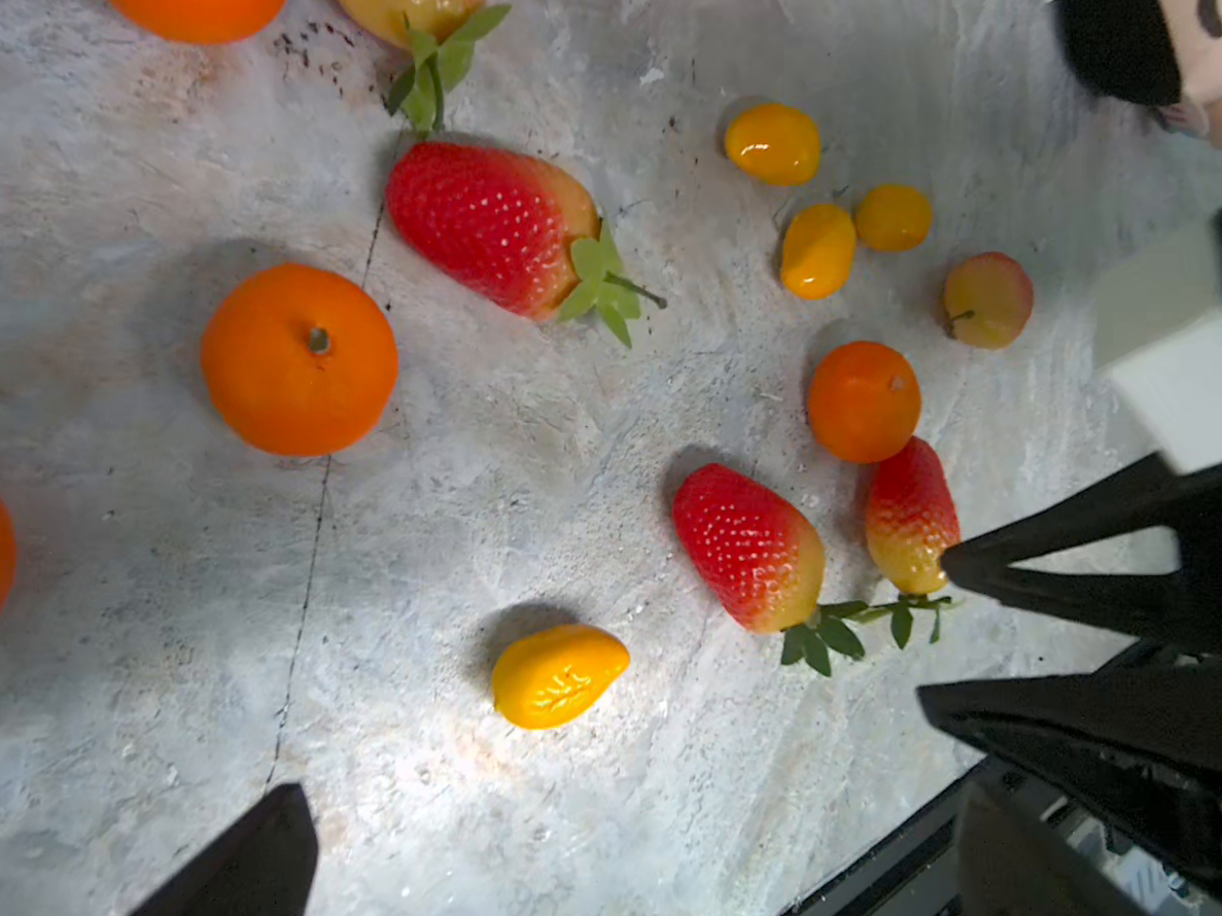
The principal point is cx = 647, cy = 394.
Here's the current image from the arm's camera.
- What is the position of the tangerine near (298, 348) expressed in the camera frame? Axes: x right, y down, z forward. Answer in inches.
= (-2.9, -0.6, 6.0)
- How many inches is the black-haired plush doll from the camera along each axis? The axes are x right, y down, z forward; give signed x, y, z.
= (10.2, -7.5, 13.3)
